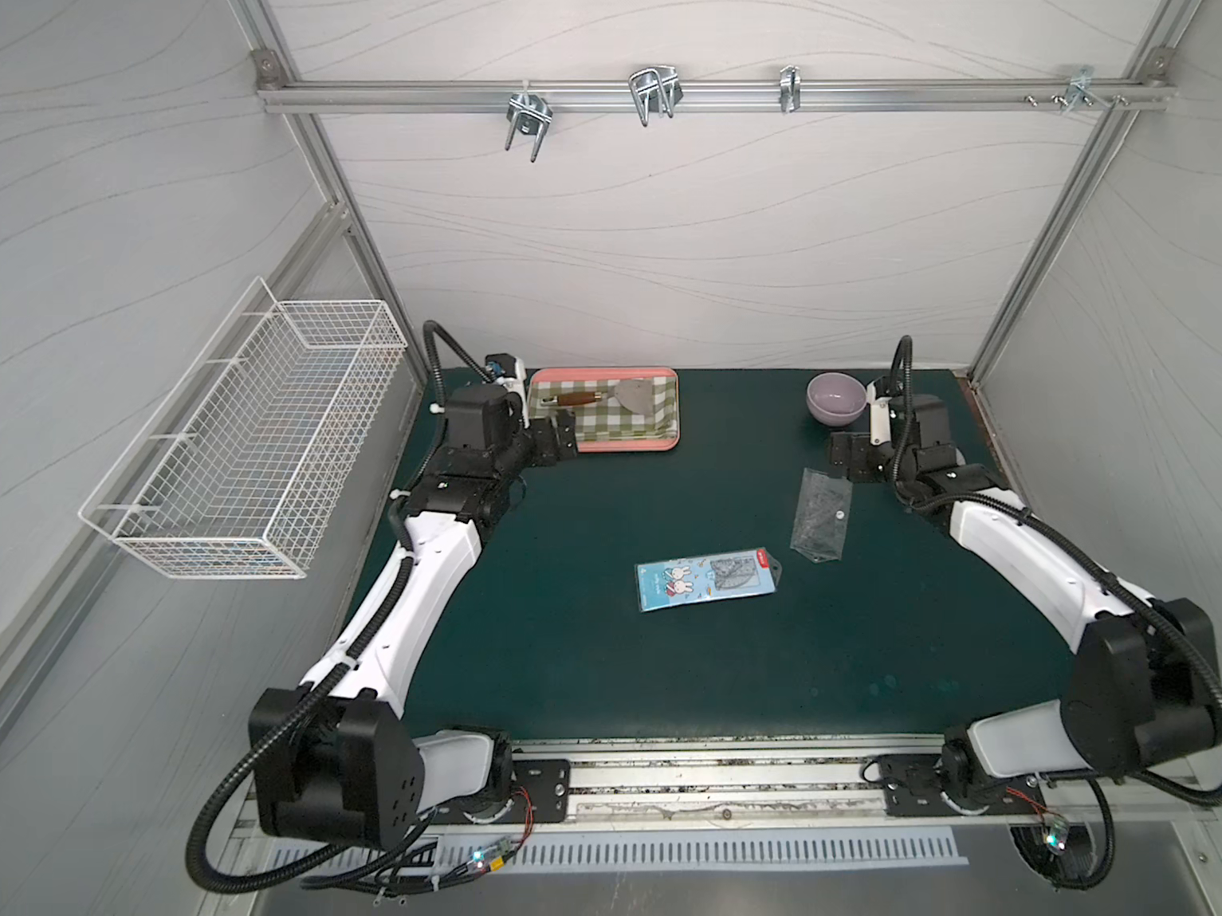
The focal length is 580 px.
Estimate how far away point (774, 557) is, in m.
0.963
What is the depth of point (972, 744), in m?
0.655
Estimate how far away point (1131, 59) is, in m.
0.818
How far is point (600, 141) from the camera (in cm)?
88.8
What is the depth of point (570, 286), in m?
1.091
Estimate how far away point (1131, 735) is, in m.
0.431
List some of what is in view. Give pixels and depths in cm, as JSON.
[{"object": "small metal bracket", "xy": [790, 96], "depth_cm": 79.4}, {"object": "metal corner bracket", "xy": [1081, 80], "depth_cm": 77.8}, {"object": "aluminium top crossbar", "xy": [273, 95], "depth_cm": 78.1}]
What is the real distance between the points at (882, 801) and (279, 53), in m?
1.259
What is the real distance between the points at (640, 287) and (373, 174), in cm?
47.2
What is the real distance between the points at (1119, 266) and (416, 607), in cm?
104.9
